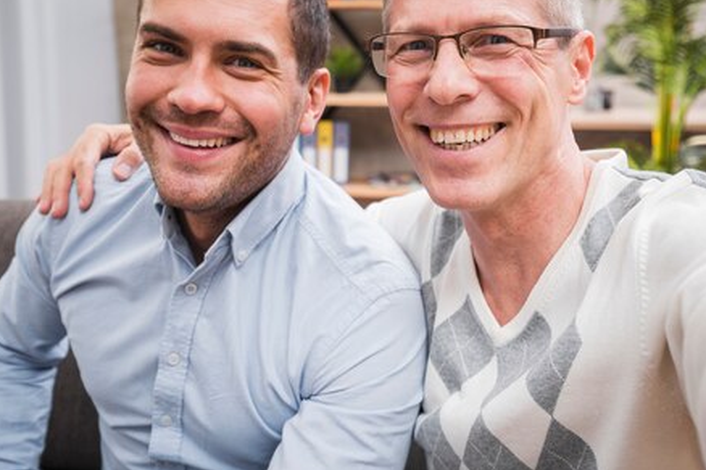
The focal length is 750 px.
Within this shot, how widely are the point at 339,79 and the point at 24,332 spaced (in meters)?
2.39

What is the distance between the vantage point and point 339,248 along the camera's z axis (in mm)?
993

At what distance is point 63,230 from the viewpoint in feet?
3.78

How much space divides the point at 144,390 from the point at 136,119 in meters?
0.37

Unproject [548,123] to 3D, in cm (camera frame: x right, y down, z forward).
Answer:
(24, -13, 89)

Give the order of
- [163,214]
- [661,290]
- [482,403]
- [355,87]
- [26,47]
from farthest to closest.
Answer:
[355,87] > [26,47] > [163,214] > [482,403] > [661,290]

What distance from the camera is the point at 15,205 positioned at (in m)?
1.51

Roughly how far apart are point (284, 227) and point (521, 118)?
1.15ft

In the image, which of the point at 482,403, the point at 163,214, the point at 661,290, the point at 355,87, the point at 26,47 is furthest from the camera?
the point at 355,87

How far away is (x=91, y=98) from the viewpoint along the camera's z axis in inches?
141

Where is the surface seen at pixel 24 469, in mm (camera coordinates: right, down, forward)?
(-511, 365, 1203)

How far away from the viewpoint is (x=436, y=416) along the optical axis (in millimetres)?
910

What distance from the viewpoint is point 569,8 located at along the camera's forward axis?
92 centimetres

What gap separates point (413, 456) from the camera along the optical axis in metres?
1.34

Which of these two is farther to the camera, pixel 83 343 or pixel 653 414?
pixel 83 343

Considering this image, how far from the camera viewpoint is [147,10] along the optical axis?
3.26ft

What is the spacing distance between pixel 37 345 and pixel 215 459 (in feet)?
1.32

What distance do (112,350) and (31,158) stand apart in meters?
2.19

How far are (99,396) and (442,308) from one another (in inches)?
20.2

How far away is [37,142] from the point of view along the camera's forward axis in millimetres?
3019

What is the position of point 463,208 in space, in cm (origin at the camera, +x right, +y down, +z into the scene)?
(13, -3, 89)

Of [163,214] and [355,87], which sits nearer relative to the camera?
[163,214]

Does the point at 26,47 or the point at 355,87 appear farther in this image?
the point at 355,87
